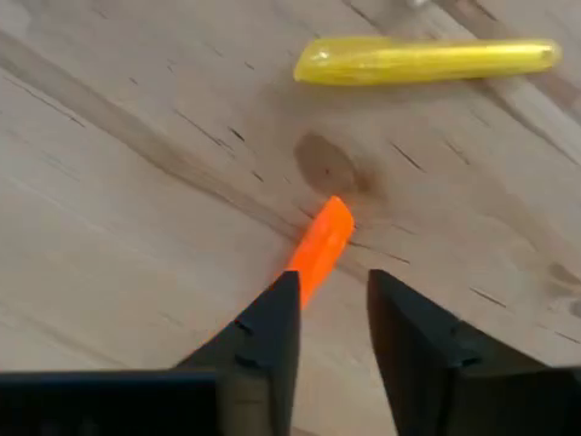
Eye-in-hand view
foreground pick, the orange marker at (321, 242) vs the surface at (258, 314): the surface at (258, 314)
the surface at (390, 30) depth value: 12.8 centimetres
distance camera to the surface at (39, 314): 14.6 centimetres
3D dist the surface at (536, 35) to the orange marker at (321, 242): 10.2 centimetres
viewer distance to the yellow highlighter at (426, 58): 12.5 centimetres
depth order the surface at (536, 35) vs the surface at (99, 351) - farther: the surface at (99, 351)
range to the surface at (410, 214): 14.4 centimetres
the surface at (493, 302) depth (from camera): 15.5 centimetres
